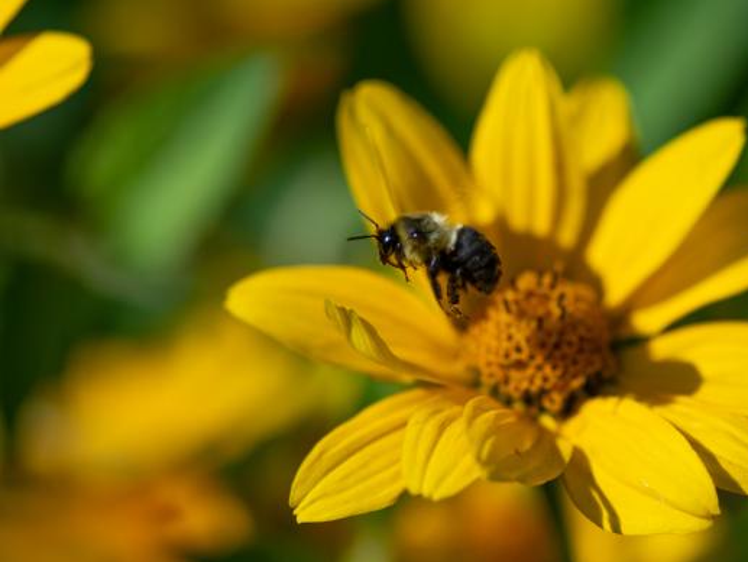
Find the distance between the bee @ column 439, row 254 and the camera. No need to be exact.
=> Approximately 246 mm.
Tell me how far into the scene point column 13, row 320 sits, measured from the camera. No need to be exact.
=> Approximately 299 mm.
Quick one: depth of the yellow petal @ column 359, row 294? No need to be exact.
=> Approximately 245 mm.
Straight-line distance, the yellow flower @ column 557, row 316 to the orange disc floret @ column 541, row 344? No need to be exact.
=> Approximately 3 mm.
If I'm looking through this camera, how far away is point column 711, row 10? No need to be exact.
=> Approximately 335 mm.
Tell me the distance from the camera to the orange disc floret @ column 541, row 344. No need to be exact.
=> Approximately 252 mm.
Of point column 128, row 315 and the yellow flower @ column 557, row 316, which one is farther from the camera?
=> Point column 128, row 315.
From where this photo was taken, how far away is point column 387, row 435? No need to be exact.
=> Approximately 232 mm.
